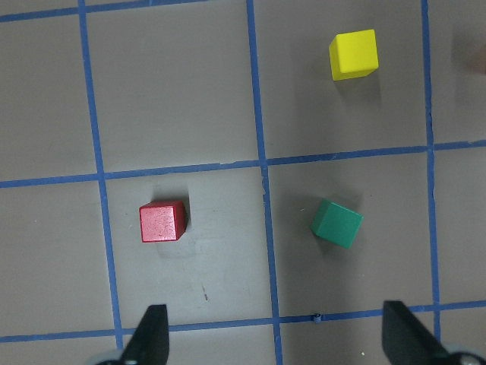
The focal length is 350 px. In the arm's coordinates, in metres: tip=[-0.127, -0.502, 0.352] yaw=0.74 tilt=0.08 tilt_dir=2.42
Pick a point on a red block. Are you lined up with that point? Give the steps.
Red block: pixel (162, 218)
Where the gripper would land: (257, 214)
Gap right in the image: about -0.127 m
Gap up in the image: about 0.003 m
Image right, in the arm's axes = (cos(yaw), sin(yaw)) = (cos(0.74), sin(0.74)) = (0.738, 0.674)
Image up, in the arm's axes = (-sin(yaw), cos(yaw)) = (-0.674, 0.738)
Move = gap right * image right + gap up * image up = -0.127 * (0.738, 0.674) + 0.003 * (-0.674, 0.738) = (-0.096, -0.083) m
New position = tip + move = (-0.127, -0.502) + (-0.096, -0.083) = (-0.223, -0.585) m
Distance to move = sqrt((-0.096)^2 + (-0.083)^2) = 0.127 m
Lined up (within 0.02 m)? 0.127 >= 0.02, so no
